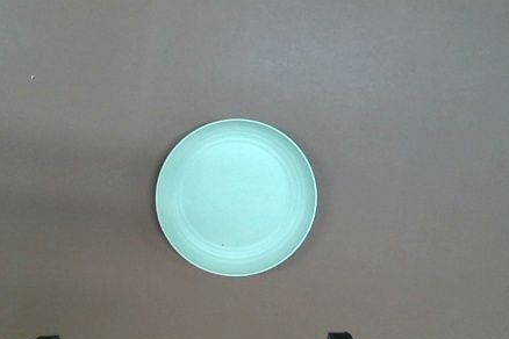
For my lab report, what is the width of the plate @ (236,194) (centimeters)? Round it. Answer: I'd say 23 centimeters.
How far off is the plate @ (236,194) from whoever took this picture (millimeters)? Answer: About 646 millimeters.
